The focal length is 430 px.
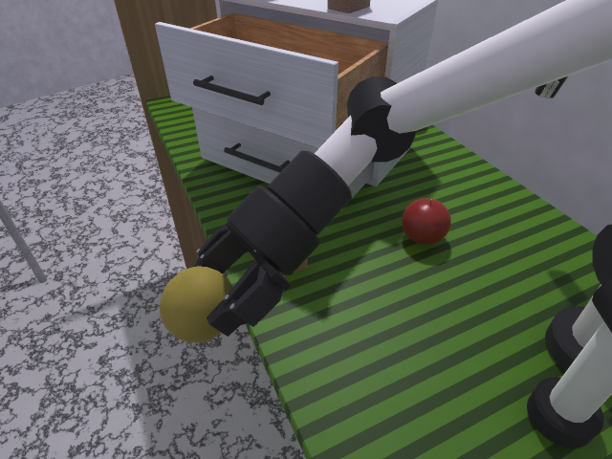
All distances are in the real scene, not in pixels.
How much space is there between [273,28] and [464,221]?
525 mm

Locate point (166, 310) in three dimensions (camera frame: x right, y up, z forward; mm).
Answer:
(-116, -67, 358)

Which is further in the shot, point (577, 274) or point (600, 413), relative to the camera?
point (577, 274)

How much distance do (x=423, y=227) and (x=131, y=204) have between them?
1.628 metres

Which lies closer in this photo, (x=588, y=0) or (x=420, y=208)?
(x=588, y=0)

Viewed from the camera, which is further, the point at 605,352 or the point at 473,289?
the point at 473,289

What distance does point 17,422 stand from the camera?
1.227 m

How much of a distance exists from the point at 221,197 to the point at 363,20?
41.8 cm

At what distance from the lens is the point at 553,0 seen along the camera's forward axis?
975mm

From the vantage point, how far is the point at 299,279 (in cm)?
69.8

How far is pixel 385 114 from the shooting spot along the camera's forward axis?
36.4 cm

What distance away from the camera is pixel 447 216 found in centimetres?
71.9

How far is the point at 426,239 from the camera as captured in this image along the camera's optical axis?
0.723m

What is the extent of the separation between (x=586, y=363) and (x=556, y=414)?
3.66 inches

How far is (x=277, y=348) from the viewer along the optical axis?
1.973 ft

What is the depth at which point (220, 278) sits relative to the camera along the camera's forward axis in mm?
375

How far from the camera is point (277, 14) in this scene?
1008mm

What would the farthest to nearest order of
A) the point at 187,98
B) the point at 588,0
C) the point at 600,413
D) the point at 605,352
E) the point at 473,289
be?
the point at 187,98, the point at 473,289, the point at 600,413, the point at 605,352, the point at 588,0

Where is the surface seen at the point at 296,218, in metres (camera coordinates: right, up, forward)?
(-0.008, 0.009, 0.357)

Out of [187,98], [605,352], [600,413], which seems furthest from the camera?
[187,98]

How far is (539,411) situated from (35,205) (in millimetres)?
2152

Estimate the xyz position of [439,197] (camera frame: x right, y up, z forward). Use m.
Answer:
(0.269, 0.065, 0.864)

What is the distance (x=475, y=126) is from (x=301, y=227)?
111.5cm
